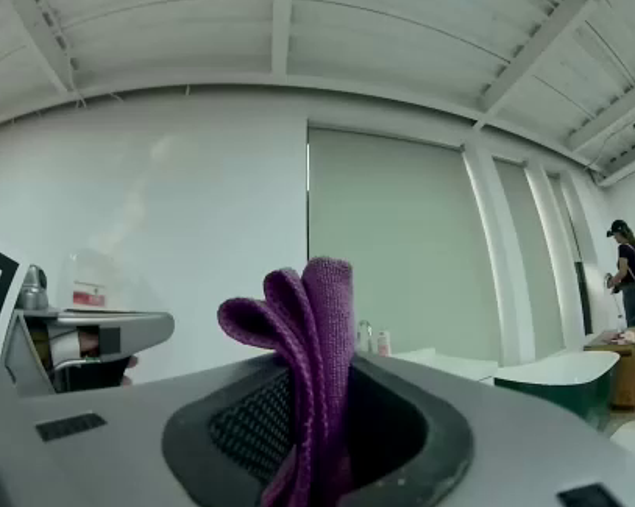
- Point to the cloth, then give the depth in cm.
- column 315, row 347, 9 cm
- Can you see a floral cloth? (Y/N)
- N
